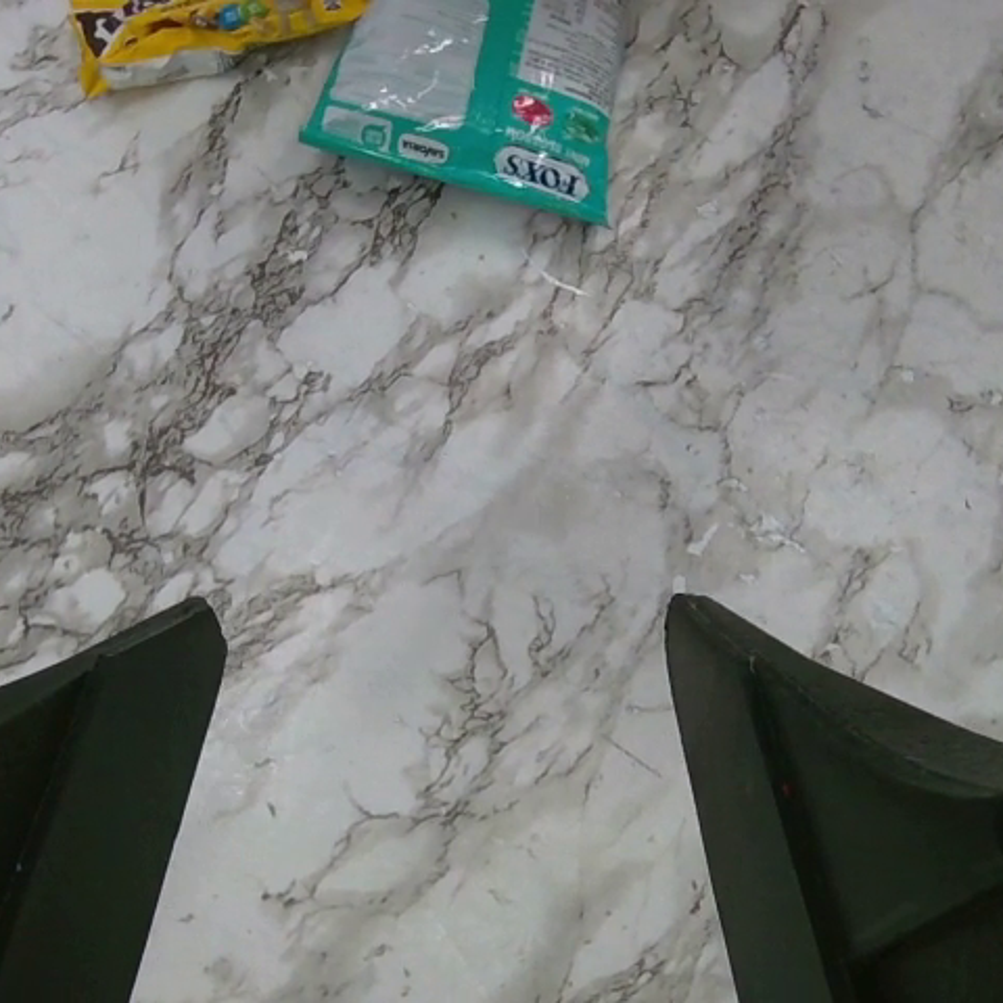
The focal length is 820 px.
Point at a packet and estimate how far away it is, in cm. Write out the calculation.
Location: (485, 95)
Endpoints: (326, 87), (609, 112)
Size in the image = √((609 − 326)² + (112 − 87)²) = 284 px
Physical size ≈ 12.4 cm
Depth = focal length × physical size / size in the image = 820 × 12.4 / 284 = 35.8 cm
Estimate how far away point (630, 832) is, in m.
0.357
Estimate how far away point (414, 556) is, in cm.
36.0
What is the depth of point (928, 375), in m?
0.388
